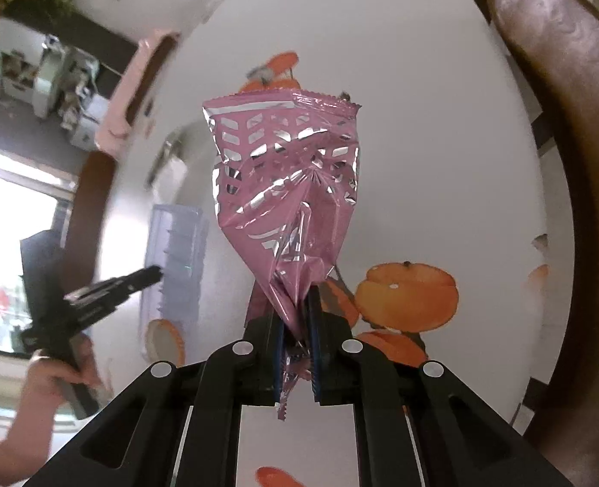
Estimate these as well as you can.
point (138, 252) vs point (321, 235), which is further away

Point (138, 252).

Estimate how far from the lens point (336, 294) is. Answer in centimeters. A rough figure will do.

18 cm.

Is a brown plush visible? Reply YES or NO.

NO.

